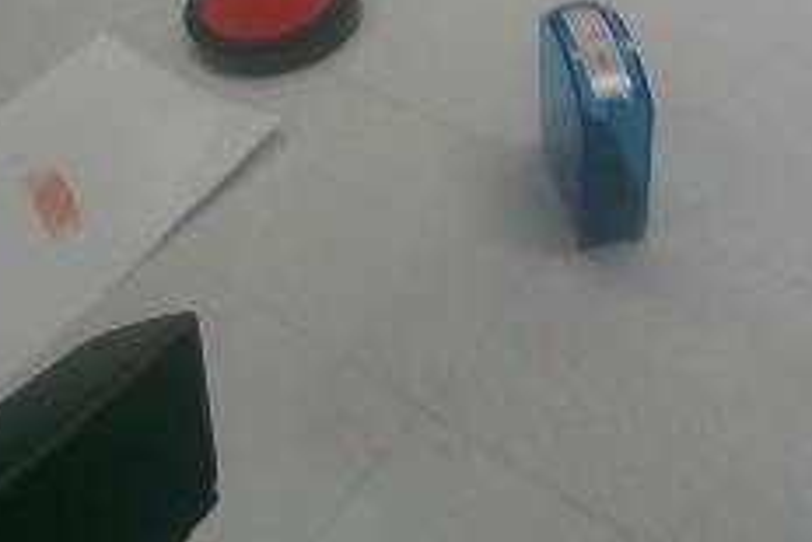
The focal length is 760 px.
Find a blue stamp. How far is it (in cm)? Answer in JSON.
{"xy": [593, 124], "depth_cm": 19.6}
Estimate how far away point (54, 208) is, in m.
0.258
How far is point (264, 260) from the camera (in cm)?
24.0
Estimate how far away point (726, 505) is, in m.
0.187
